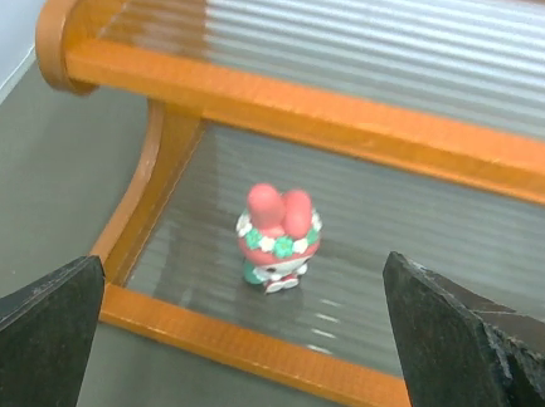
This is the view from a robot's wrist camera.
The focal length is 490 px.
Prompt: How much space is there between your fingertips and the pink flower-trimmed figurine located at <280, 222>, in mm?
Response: 97 mm

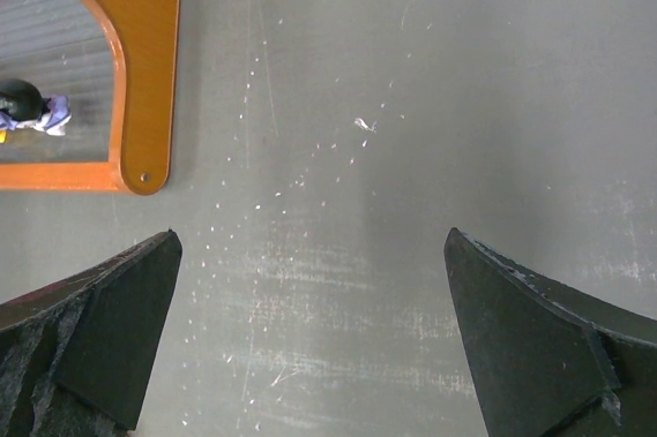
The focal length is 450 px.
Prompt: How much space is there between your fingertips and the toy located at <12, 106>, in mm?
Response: 256 mm

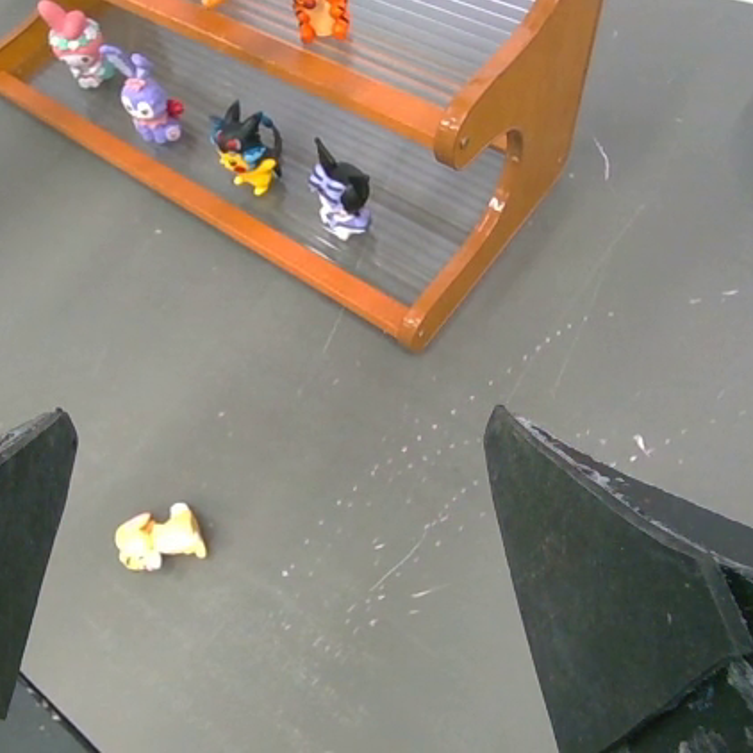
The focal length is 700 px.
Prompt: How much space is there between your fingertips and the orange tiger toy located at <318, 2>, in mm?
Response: 306 mm

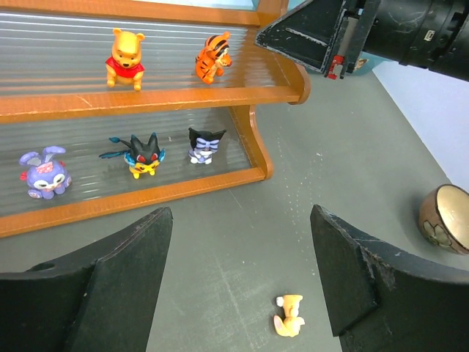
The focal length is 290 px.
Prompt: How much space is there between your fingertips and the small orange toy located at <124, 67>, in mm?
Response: 173 mm

